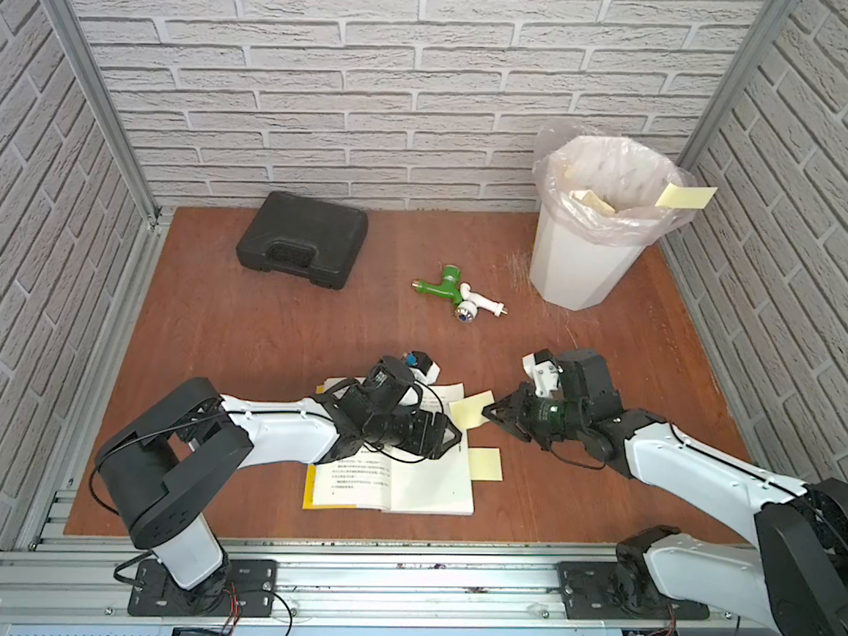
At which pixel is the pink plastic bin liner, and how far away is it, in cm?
(591, 198), 84.3 cm
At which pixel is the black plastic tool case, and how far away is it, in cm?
(320, 241), 108.9 cm
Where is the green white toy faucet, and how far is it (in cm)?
(468, 302), 104.4 cm
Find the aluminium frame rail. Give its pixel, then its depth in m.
(325, 587), 0.768 m
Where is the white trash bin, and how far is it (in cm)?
(578, 272), 95.5 cm
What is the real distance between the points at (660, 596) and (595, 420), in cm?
21.1
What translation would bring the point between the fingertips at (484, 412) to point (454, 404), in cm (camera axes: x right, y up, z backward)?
-4.5, 0.7, -2.8
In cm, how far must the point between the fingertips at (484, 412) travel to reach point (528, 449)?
10.2
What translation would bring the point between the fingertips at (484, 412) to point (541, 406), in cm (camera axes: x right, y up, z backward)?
6.3, 3.6, 9.5
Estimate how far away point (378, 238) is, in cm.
119.8
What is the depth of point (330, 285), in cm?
108.0
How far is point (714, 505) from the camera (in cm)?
52.5
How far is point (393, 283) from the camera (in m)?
1.111
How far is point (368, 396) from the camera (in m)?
0.704
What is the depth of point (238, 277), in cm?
111.0
